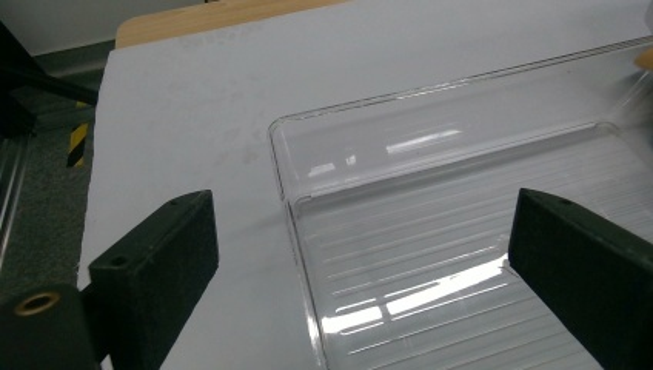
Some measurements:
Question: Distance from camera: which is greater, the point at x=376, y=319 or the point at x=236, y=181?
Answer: The point at x=236, y=181.

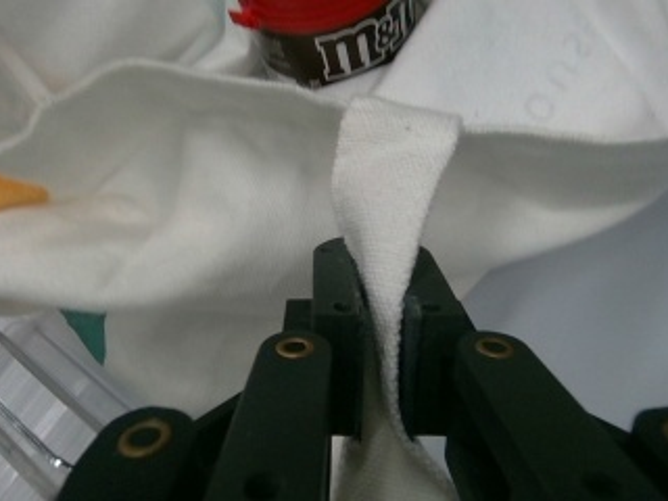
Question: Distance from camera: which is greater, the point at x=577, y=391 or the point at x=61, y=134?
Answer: The point at x=577, y=391.

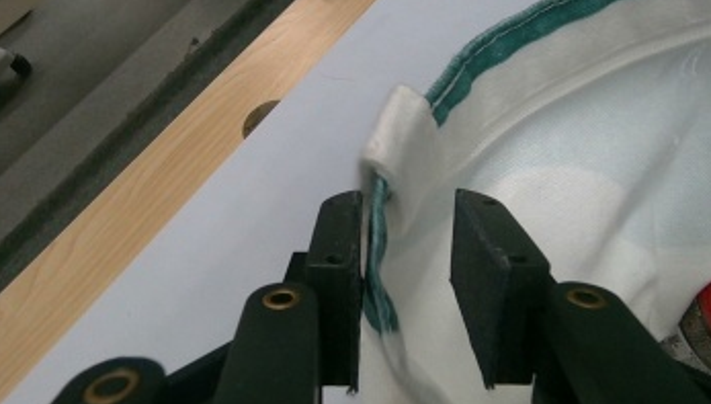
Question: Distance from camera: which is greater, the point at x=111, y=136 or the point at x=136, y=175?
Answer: The point at x=111, y=136.

